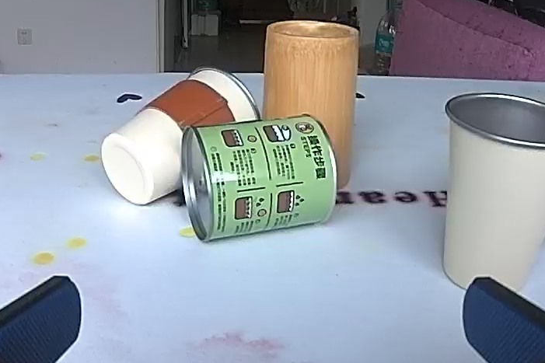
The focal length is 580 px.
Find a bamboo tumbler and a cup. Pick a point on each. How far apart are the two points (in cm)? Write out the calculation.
Bamboo tumbler: pixel (309, 58), depth ≈ 39.3 cm
Cup: pixel (512, 145), depth ≈ 27.0 cm
Difference in the image plane ≈ 11.0 cm
Depth difference = 39.3 - 27.0 = 12.3 cm
Straight-line distance = √(difference in the image plane² + depth difference²) = √(11.0² + 12.3²) = 16.5 cm
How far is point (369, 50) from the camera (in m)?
2.832
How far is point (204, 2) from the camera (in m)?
4.354
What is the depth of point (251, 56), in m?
3.775
